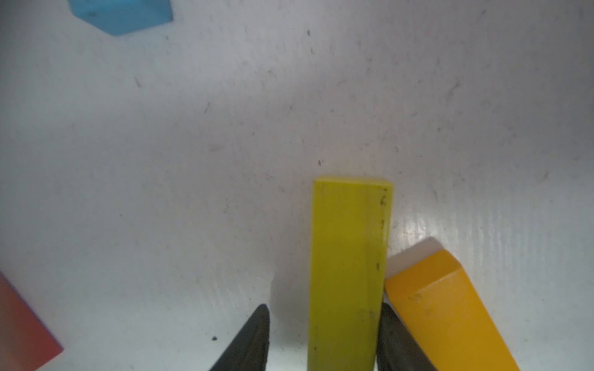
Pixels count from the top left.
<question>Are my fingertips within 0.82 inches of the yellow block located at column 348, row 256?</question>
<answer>No</answer>
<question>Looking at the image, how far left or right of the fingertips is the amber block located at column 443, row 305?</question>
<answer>Right: 1.7 inches</answer>
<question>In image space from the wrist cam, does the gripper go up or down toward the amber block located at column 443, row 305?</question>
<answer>Up</answer>
